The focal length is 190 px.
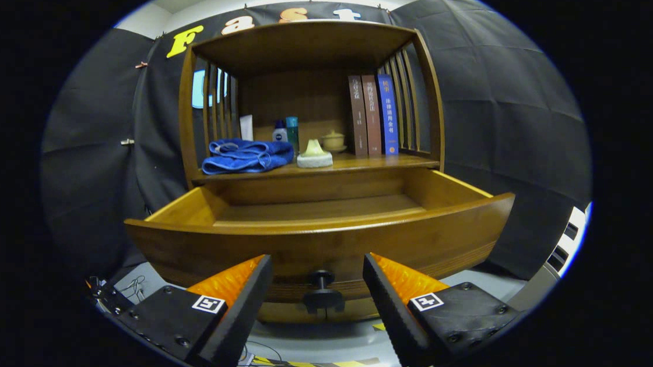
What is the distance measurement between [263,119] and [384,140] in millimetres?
429

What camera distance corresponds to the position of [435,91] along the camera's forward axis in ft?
1.02

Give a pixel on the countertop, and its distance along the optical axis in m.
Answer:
(384,163), 0.375 m

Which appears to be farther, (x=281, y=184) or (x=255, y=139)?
(x=255, y=139)

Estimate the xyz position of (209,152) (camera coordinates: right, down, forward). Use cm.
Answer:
(-28.4, -8.7, 39.8)

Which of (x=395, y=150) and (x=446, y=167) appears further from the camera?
(x=446, y=167)

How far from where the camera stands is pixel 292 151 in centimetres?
50.7

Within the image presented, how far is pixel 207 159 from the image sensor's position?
359 mm

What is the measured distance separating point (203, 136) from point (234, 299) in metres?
1.09

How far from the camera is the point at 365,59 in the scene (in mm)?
499

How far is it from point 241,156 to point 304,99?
1.279 feet

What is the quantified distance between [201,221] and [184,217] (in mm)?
60

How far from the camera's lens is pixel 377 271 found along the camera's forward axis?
10.7 cm

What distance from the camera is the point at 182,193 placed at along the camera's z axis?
3.195ft

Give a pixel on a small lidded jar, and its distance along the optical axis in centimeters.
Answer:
(333, 140), 57.1 centimeters

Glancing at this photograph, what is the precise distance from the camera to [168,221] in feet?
0.71

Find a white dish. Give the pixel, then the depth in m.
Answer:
(315, 162), 0.372 m

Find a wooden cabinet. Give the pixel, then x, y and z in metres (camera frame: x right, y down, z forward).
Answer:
(313, 110), at (-0.043, -0.299, 0.634)

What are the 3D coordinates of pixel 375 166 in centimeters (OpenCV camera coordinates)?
(9.2, -3.5, 34.8)

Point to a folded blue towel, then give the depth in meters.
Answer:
(247, 156), 0.370 meters

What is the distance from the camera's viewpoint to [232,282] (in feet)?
0.29

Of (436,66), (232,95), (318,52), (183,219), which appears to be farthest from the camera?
(436,66)

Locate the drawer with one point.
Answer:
(319, 226)
